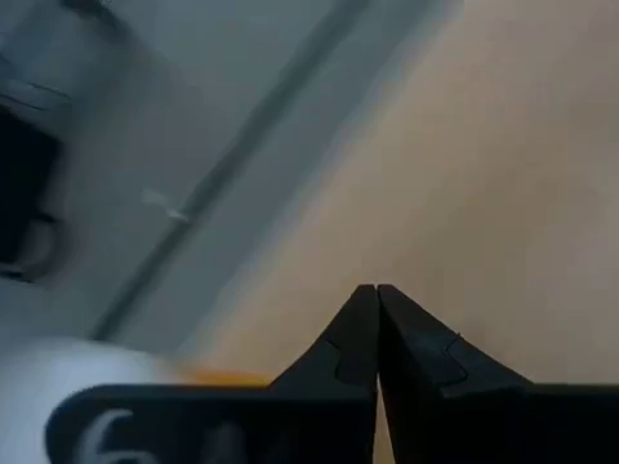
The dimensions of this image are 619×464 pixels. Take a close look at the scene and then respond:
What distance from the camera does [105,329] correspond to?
1467 millimetres

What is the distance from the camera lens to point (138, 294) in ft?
4.75

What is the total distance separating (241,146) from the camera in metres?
1.45

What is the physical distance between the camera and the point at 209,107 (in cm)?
157.8

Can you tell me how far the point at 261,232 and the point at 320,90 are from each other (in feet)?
1.66

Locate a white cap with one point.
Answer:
(44, 375)

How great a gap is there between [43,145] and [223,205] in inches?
37.17

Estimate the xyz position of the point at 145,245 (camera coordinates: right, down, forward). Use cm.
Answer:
(-56.9, 4.8, 150.5)

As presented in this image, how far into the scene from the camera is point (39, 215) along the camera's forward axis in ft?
5.80

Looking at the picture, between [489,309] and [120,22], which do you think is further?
[120,22]

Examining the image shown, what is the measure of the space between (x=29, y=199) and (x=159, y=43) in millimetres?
834

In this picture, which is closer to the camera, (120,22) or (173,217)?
(173,217)

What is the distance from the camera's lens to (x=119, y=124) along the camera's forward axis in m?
1.78

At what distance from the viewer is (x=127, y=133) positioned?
1.74m

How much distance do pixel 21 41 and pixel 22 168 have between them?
2.145 feet

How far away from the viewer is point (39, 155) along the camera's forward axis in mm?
1791

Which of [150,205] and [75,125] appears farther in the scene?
[75,125]

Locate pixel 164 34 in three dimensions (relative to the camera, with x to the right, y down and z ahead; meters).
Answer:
(-0.618, -0.850, 1.846)
